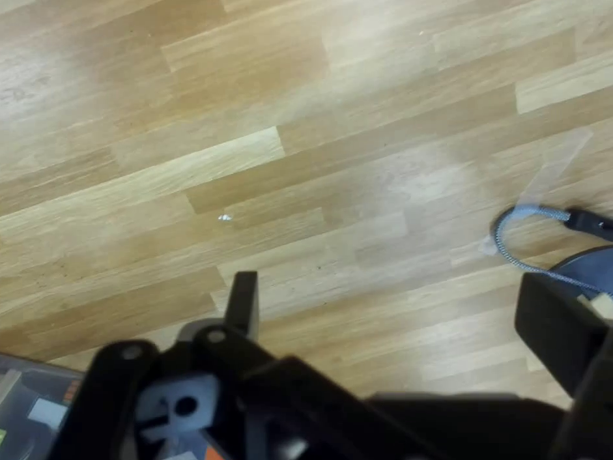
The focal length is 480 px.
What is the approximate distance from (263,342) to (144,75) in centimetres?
28.4

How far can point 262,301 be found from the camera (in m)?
0.467

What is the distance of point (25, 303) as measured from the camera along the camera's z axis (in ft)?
1.445

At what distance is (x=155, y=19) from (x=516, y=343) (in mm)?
468

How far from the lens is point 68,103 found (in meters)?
0.352

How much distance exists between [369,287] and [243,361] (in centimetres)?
37.2

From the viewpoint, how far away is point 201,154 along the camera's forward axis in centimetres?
38.2

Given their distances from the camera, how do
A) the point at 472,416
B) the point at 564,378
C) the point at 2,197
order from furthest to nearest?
the point at 2,197
the point at 564,378
the point at 472,416

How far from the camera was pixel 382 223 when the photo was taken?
43.0cm

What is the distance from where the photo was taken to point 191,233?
1.376 ft

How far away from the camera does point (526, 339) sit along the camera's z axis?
0.514 feet

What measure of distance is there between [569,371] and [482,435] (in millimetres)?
62

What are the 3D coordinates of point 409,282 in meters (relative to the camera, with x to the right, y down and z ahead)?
(0.100, 0.051, 0.467)

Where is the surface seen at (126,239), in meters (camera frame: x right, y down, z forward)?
(-0.157, 0.008, 0.417)

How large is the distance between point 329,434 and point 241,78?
0.317m

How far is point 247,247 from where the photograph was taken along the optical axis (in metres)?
0.433

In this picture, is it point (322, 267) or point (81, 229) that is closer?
point (81, 229)

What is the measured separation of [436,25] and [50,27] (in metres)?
0.268

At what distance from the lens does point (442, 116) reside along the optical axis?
38.1 centimetres

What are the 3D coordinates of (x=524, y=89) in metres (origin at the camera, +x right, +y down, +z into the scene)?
(0.169, -0.109, 0.373)

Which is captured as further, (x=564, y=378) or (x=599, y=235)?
(x=599, y=235)

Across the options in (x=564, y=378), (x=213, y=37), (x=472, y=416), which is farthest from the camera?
(x=213, y=37)

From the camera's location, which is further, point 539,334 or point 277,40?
point 277,40
